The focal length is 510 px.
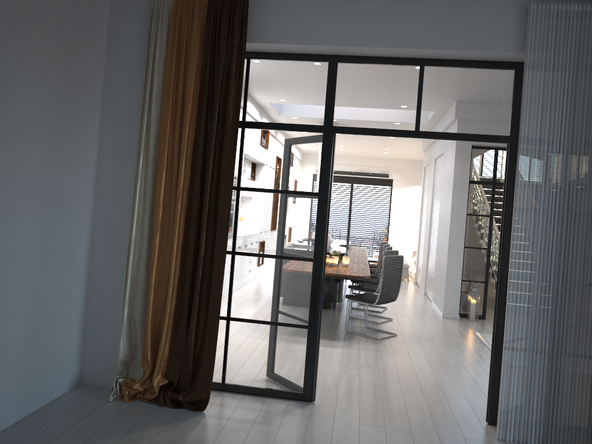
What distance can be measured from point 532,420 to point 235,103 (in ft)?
9.94

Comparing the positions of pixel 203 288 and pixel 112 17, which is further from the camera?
pixel 112 17

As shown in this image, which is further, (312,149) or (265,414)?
(312,149)

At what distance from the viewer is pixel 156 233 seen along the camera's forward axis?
3.79 metres

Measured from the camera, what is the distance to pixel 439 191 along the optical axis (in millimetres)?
9413

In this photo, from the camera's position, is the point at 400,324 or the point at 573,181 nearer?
the point at 573,181

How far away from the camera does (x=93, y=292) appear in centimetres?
398

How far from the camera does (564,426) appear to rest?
350cm

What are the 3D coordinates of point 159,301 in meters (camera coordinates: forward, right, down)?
(3.81, -1.02, 0.69)

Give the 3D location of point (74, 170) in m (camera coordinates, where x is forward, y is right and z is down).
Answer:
(3.69, -1.60, -0.28)

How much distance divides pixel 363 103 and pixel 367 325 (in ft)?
12.5

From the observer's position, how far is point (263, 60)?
4.06m

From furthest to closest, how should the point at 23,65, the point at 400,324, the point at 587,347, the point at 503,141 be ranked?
the point at 400,324 > the point at 503,141 > the point at 587,347 > the point at 23,65

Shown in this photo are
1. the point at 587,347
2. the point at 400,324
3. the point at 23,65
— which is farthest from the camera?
the point at 400,324

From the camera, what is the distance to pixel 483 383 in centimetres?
480

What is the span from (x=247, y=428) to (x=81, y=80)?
2.70m

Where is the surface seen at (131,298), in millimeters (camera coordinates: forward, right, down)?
(3855, -1237, 677)

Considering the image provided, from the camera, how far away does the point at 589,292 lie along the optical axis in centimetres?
349

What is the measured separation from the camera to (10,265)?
3.09m

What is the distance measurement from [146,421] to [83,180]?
1.78 m

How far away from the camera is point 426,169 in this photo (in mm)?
11603

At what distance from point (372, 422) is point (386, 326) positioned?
3308mm

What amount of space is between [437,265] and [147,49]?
253 inches
